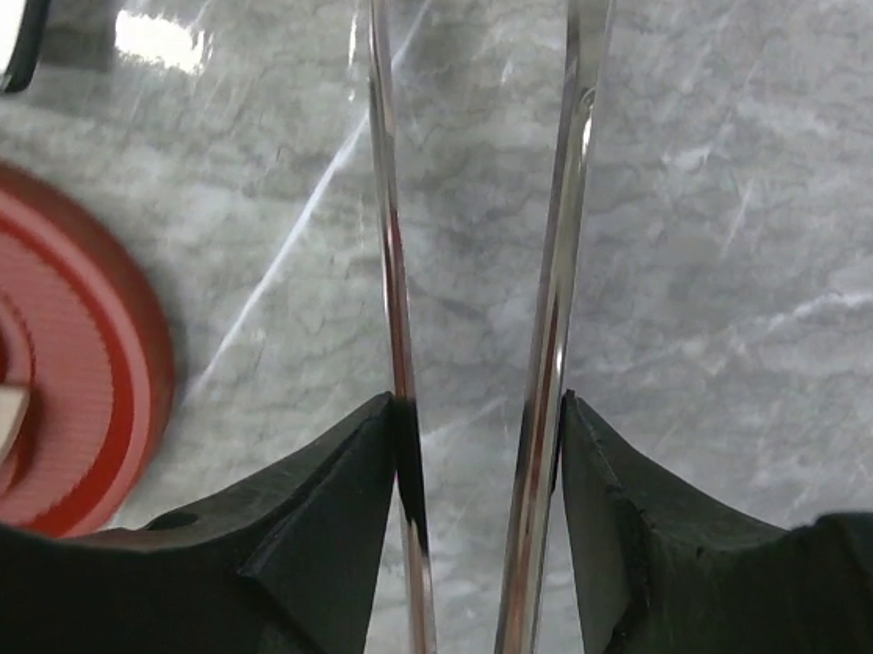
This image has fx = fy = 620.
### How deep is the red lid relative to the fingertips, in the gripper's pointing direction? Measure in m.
~0.016 meters

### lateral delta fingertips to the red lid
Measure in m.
left: 0.101 meters

